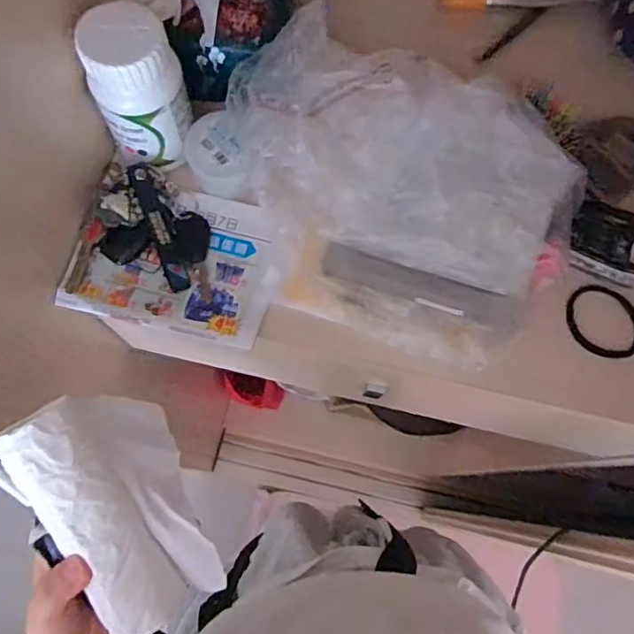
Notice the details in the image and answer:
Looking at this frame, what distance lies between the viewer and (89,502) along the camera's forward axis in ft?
0.954

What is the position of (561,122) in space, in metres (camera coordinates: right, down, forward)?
(0.183, -0.146, 0.427)

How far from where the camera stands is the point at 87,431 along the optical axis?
0.980 feet

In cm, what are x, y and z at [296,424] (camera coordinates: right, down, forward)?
(-4.8, 25.3, 133.2)

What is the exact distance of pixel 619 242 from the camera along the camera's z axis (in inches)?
16.33

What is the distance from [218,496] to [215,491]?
0.018 metres

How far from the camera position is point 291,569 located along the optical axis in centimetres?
46.8

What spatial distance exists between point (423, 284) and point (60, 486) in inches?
9.67

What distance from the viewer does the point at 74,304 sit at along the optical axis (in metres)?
0.391

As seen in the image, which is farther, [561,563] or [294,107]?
[561,563]

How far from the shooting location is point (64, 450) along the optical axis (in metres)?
0.284

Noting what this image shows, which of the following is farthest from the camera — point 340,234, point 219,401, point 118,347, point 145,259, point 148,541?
point 219,401

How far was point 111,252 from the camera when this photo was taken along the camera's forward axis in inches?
15.78

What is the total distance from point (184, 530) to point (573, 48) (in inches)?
18.41

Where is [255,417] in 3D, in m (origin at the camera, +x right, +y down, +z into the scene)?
(-0.147, 0.239, 1.343)

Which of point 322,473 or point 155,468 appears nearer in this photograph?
point 155,468

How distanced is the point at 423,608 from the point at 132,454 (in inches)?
8.51

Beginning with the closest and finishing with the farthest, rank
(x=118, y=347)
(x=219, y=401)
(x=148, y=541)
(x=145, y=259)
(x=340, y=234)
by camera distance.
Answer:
(x=148, y=541) → (x=340, y=234) → (x=145, y=259) → (x=118, y=347) → (x=219, y=401)

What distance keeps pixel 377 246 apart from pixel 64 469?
0.736 feet

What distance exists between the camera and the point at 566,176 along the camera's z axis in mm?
398

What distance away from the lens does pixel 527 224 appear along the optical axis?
1.271 ft

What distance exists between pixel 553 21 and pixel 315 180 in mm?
290

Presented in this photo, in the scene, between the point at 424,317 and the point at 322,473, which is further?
the point at 322,473
